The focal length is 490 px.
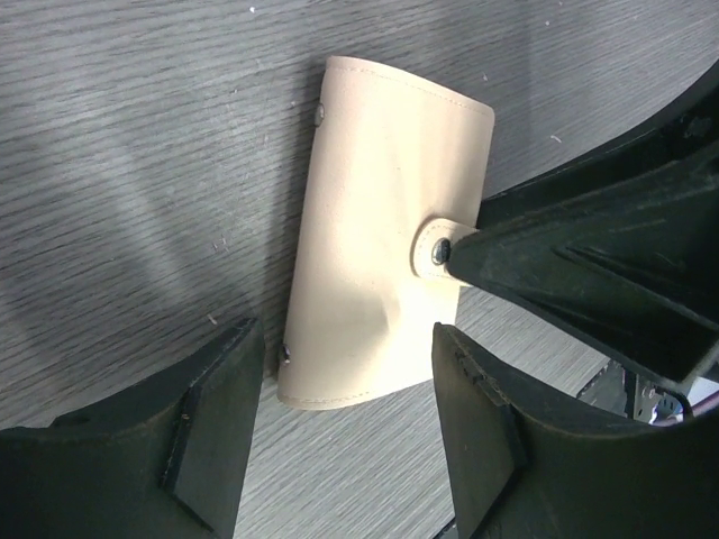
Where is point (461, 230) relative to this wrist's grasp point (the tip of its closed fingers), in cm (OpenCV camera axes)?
(4.0, -3.2, 2.1)

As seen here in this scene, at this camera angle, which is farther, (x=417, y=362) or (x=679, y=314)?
(x=417, y=362)

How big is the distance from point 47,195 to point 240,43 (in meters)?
0.061

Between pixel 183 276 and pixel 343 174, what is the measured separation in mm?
53

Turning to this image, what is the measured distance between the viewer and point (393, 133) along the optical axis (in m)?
0.144

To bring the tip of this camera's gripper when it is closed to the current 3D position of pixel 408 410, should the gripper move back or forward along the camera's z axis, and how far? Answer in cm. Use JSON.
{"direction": "forward", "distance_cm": 6.3}

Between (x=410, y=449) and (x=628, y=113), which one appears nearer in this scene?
(x=410, y=449)

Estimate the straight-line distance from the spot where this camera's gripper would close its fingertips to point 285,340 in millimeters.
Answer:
19

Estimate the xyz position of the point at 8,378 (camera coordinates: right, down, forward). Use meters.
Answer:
(-0.083, 0.026, 0.113)

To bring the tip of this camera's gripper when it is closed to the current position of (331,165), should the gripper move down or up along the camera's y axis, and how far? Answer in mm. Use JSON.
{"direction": "up", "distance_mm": 48}

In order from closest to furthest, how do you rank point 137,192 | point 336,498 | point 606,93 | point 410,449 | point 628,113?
point 137,192 < point 336,498 < point 410,449 < point 606,93 < point 628,113

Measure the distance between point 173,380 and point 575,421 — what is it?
0.073m

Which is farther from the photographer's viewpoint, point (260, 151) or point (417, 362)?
point (417, 362)

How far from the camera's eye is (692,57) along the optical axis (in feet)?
0.996

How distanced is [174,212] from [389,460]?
145 mm

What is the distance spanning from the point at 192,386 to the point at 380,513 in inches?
6.28

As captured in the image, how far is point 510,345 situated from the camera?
0.253 metres

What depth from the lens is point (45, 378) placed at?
0.118 meters

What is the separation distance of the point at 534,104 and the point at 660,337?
11.5 cm

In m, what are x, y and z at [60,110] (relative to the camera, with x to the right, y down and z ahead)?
(-0.067, -0.035, 0.106)

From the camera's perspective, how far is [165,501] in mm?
73

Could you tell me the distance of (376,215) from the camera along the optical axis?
0.148m

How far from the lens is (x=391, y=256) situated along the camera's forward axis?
155mm

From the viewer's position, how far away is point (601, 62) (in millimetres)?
239

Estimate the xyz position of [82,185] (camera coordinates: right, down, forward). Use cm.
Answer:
(-6.5, -2.0, 11.2)

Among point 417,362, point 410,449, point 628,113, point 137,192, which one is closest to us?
point 137,192

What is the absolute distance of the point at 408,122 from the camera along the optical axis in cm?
14.6
